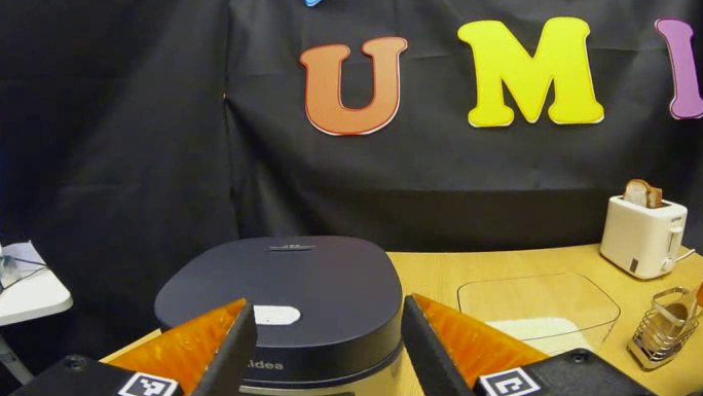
### How far is pixel (215,391) from me, looking through this camera?
3.1 inches

### How far is pixel (387,183) beyond pixel (580,281) as seen from the camera?
10.6 inches

### Need the closer of the rice cooker near (295,330) and pixel (371,100) to the camera.
The rice cooker near (295,330)

### Range to pixel (437,289)?
22.8 inches

### How far back from the lens is pixel (583,281)?
19.5 inches

